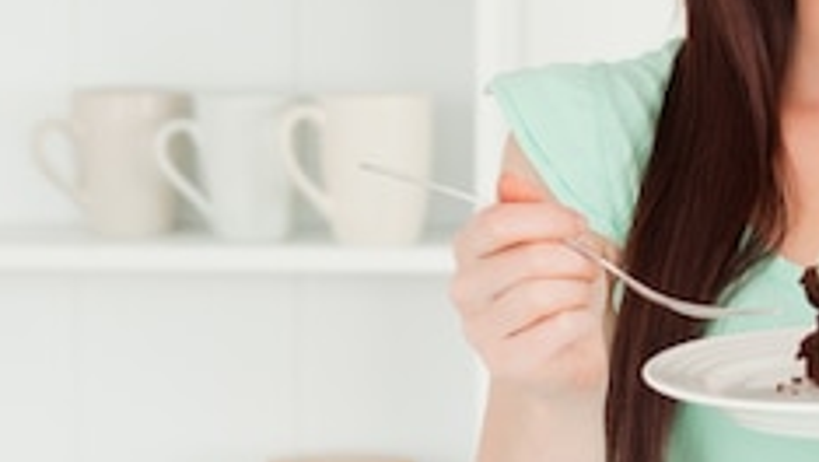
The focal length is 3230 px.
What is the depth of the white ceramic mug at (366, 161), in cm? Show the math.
Opposite edges: (278, 145), (434, 145)
Physical size ~ 11.5 cm
Apparent size = 434 - 278 = 156 px
Depth = focal length * physical size / apparent size = 3230 * 11.5 / 156 = 238.1 cm
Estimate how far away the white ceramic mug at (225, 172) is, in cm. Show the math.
Opposite edges: (226, 91), (226, 239)
Physical size ~ 11.1 cm
Apparent size = 239 - 91 = 148 px
Depth = focal length * physical size / apparent size = 3230 * 11.1 / 148 = 242.2 cm
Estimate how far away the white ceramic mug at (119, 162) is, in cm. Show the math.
Opposite edges: (38, 123), (173, 227)
Physical size ~ 12.8 cm
Apparent size = sqrt((173 - 38)**2 + (227 - 123)**2) = 170 px
Depth = focal length * physical size / apparent size = 3230 * 12.8 / 170 = 243.2 cm
